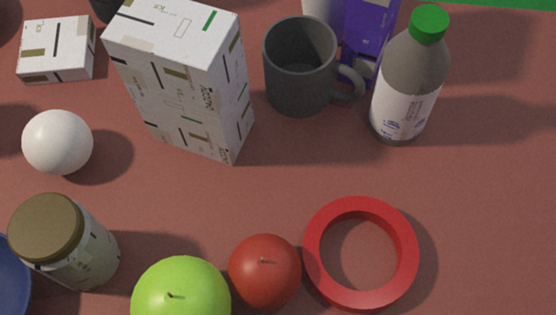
For this image, determine the depth of the box at [56, 50].
(1) 0.29 metres (2) 0.58 metres (3) 0.08 metres (4) 0.15 metres
2
Between the ball at [57, 142] and the mug at [303, 54], what's the distance?
(1) 0.04 metres (2) 0.15 metres (3) 0.08 metres (4) 0.27 metres
4
Which one is more distant from the lens: the ball at [57, 142] or the mug at [303, 54]?
(1) the ball (2) the mug
2
If I'm looking through this camera, how far away is the point at [254, 81]?
(1) 1.23 metres (2) 2.61 metres (3) 0.58 metres (4) 5.54 metres
3
Depth to the point at [415, 32], please.
(1) 0.70 metres (2) 0.41 metres
2
Please verify whether the lens is less than 0.32 metres from the point at [391, 126].
(1) Yes (2) No
2
Which is farther out, the point at [53, 179] or the point at [187, 258]?
(1) the point at [53, 179] (2) the point at [187, 258]
1
Estimate depth: the point at [372, 82].
(1) 0.56 metres (2) 0.27 metres
1
